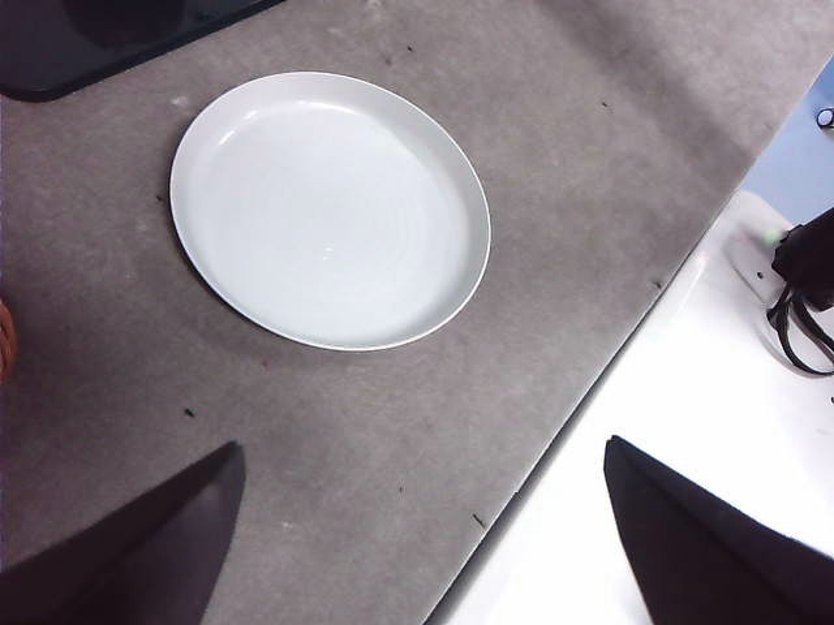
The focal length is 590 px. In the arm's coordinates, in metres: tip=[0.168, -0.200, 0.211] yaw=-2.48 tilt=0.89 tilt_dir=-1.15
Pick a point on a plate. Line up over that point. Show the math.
Plate: pixel (329, 207)
Where the gripper would land: (319, 558)
Gap right in the image ≈ -0.013 m
Gap up in the image ≈ 0.194 m
Image right, in the arm's axes = (cos(yaw), sin(yaw)) = (cos(-2.48), sin(-2.48)) = (-0.789, -0.614)
Image up, in the arm's axes = (-sin(yaw), cos(yaw)) = (0.614, -0.789)
Move = gap right × image right + gap up × image up = -0.013 × (-0.789, -0.614) + 0.194 × (0.614, -0.789) = (0.129, -0.145) m
New position = tip + move = (0.168, -0.200) + (0.129, -0.145) = (0.297, -0.345) m
Distance to move = √(0.129² + (-0.145)²) = 0.194 m
Already lined up (within 0.02 m)? 0.194 ≥ 0.02, so no
